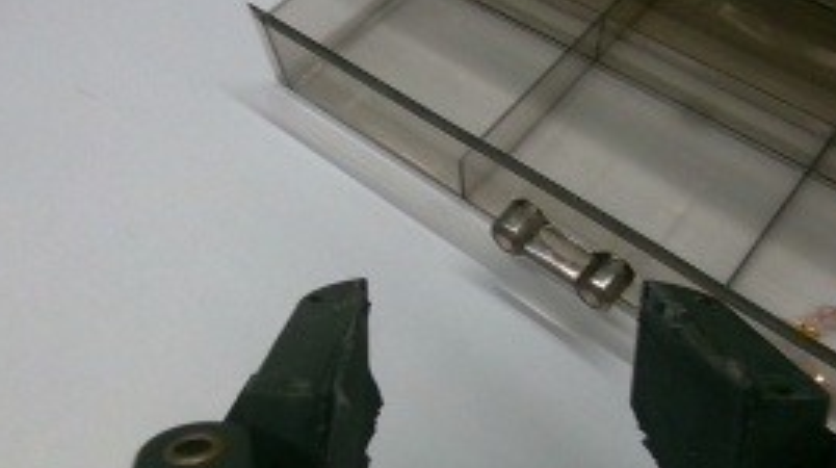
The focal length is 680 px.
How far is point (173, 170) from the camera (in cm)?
20.5
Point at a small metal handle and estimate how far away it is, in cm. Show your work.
Position in the image: (594, 269)
Opposite edges: (503, 215), (620, 292)
Apparent size = √((620 - 503)² + (292 - 215)²) = 140 px
True size ≈ 3.4 cm
Depth = focal length × true size / apparent size = 680 × 3.4 / 140 = 16.5 cm
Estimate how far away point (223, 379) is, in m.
0.17
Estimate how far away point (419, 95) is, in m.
0.21
